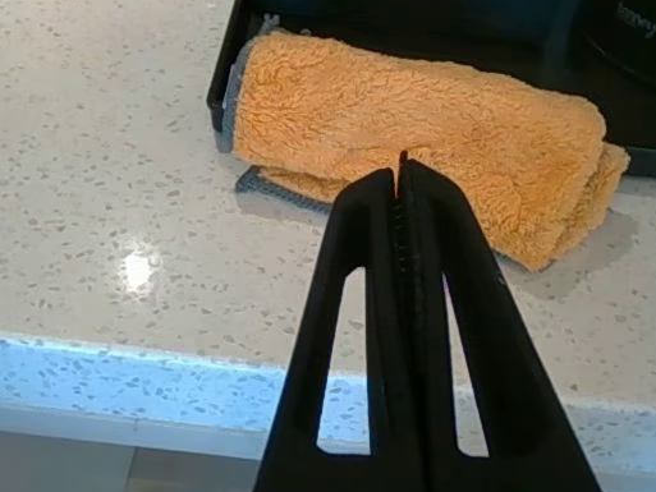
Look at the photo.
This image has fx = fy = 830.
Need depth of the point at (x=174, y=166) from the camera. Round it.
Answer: 0.35 m
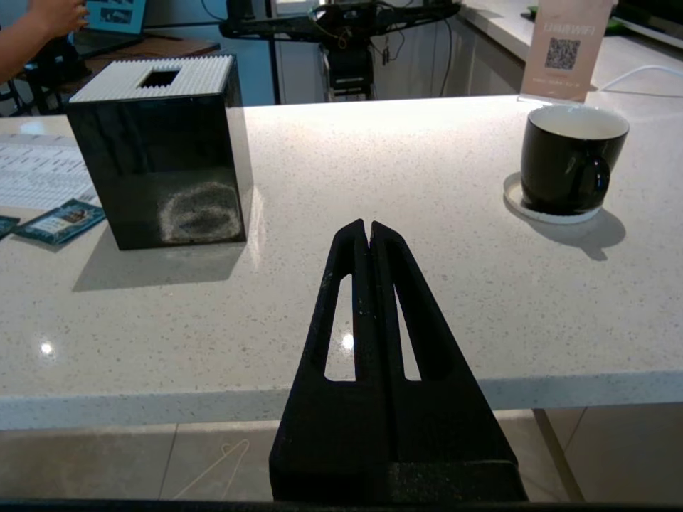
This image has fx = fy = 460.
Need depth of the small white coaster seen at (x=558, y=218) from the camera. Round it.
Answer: 0.48 m
